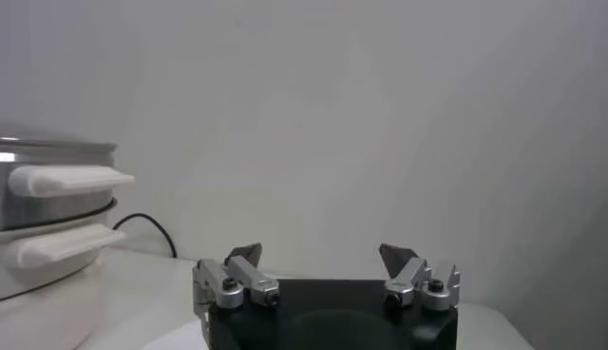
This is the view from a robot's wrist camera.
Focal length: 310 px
Say the depth of point 135,141.
Options: 30.1 centimetres | 14.4 centimetres | 131.1 centimetres | 62.8 centimetres
Answer:
62.8 centimetres
Compute the depth of point 420,233 in camera coordinates.
Options: 155.4 centimetres | 108.7 centimetres | 76.1 centimetres | 53.2 centimetres
Answer:
53.2 centimetres
Is point 200,176 nearer to the point the photo was taken from than point 333,286?
Options: Yes | No
Answer:
No
